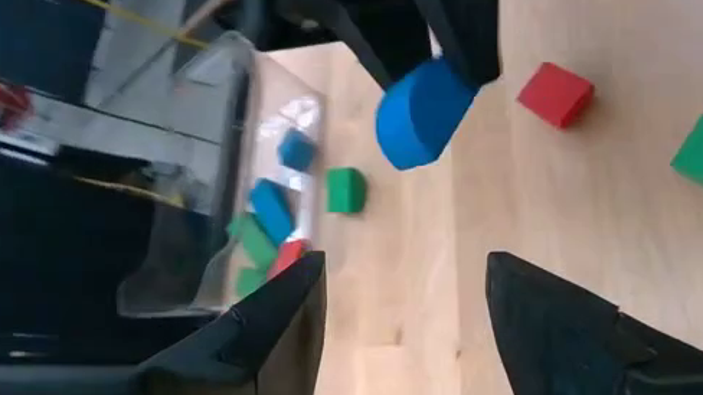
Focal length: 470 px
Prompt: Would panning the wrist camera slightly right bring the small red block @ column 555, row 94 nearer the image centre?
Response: yes

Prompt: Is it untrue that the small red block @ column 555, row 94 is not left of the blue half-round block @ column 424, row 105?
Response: no

